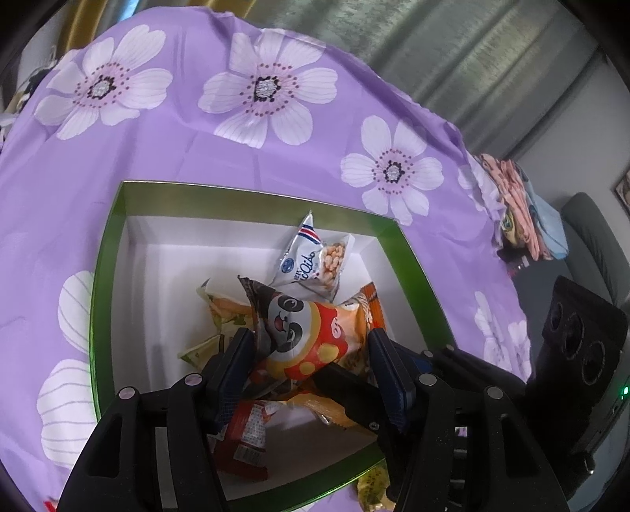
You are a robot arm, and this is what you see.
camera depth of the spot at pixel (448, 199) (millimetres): 487
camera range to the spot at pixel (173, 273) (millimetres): 176
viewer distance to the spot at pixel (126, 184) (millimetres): 116
